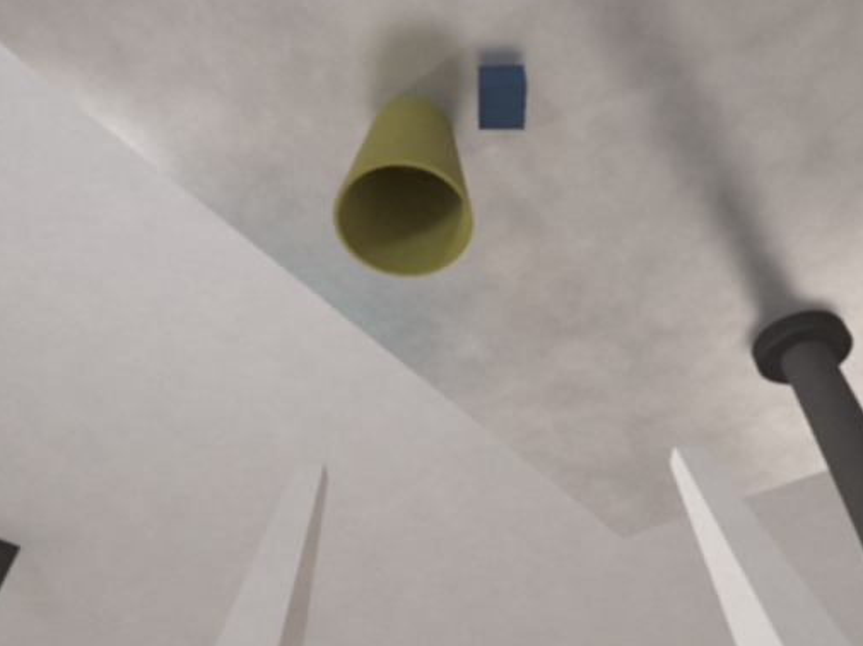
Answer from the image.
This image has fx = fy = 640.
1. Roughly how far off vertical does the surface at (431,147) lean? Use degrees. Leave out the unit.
7
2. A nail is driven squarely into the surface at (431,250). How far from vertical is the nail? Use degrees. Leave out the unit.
83
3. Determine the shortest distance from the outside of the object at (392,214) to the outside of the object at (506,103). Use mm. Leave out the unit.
18
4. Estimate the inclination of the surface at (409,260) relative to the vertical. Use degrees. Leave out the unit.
7
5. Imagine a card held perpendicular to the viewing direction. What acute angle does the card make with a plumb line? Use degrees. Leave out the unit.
46
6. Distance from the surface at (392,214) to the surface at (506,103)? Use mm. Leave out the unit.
110
